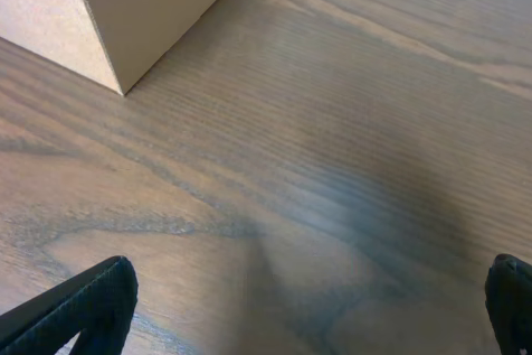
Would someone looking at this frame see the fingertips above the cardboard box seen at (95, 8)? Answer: no
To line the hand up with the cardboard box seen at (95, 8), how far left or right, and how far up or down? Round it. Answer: left 0.10 m, then up 0.06 m
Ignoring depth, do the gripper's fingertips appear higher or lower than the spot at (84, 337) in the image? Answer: higher
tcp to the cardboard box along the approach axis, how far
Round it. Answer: 0.11 m
